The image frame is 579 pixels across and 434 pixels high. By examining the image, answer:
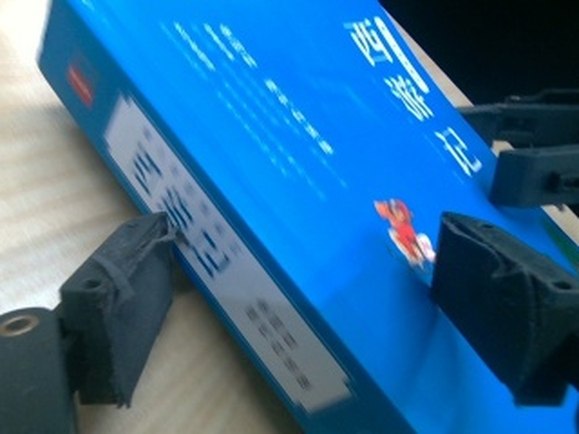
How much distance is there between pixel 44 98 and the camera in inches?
4.86

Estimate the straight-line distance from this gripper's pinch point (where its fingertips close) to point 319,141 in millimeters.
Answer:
31

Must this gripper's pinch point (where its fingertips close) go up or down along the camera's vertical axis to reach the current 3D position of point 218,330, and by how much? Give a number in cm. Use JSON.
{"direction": "down", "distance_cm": 2.6}

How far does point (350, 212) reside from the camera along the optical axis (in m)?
0.110

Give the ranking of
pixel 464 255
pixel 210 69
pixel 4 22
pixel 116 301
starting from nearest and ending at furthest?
1. pixel 116 301
2. pixel 464 255
3. pixel 210 69
4. pixel 4 22

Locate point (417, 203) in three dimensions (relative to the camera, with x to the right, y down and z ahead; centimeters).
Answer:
(3.9, -0.4, 12.4)

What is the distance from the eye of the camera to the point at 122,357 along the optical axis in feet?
0.212

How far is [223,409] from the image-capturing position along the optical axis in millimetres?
104

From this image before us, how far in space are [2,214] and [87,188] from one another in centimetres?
2.4

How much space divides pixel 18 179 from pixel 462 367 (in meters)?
0.122

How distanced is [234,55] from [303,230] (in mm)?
59

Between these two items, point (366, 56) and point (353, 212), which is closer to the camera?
point (353, 212)

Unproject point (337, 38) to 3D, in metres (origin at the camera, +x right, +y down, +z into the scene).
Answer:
(0.020, -0.074, 0.165)

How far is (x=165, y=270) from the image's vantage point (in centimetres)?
8.3

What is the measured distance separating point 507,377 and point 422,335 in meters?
0.017

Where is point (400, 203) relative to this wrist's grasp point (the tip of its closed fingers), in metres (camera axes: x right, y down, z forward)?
(0.032, -0.012, 0.008)

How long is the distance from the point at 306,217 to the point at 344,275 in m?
0.017

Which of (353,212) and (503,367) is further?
(353,212)

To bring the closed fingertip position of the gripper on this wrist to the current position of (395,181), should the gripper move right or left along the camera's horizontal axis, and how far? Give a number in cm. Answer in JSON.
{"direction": "right", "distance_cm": 3.2}

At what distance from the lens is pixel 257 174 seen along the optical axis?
0.315 feet

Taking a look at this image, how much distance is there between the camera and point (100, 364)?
0.062 metres

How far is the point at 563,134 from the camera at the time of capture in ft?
0.724

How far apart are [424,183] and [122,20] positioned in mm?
106

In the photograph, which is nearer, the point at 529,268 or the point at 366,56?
the point at 529,268

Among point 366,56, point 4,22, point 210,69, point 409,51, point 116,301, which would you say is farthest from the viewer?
point 409,51

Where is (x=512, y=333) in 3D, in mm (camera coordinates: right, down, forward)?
(40, 21, 73)

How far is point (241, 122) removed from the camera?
0.102 meters
